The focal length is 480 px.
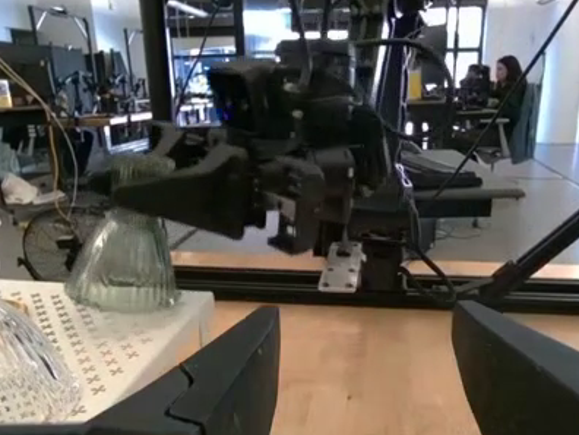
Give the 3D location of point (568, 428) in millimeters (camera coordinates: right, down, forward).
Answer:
(38, 29, 61)

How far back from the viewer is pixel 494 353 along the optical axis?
82mm

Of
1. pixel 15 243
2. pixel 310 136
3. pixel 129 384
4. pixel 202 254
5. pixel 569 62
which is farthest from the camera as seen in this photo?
pixel 569 62

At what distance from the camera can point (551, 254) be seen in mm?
546

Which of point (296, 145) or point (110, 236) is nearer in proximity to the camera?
point (110, 236)

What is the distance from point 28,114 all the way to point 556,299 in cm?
451.8

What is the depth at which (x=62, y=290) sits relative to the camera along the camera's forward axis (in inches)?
13.77

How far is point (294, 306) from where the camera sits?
2.026 ft

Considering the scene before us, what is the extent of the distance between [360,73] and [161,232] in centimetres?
25.0

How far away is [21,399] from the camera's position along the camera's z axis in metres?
0.21

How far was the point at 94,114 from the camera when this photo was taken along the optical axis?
4.57m

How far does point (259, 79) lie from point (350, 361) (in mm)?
308

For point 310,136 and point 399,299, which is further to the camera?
point 399,299

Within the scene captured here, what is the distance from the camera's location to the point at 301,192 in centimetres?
27.3

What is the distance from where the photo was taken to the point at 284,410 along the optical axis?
1.377 feet

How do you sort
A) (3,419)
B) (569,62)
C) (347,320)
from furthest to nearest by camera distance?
(569,62), (347,320), (3,419)

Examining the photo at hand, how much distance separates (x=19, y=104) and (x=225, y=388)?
473.5 centimetres

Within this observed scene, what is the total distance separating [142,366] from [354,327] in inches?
13.72

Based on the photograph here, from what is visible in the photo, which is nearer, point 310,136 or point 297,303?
point 310,136

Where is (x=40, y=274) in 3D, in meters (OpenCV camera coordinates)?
(-1.226, 0.283, 2.397)

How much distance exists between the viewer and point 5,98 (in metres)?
4.05

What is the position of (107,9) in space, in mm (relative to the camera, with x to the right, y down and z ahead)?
(-1891, -2167, 5129)

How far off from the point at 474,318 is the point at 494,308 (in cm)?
54.5
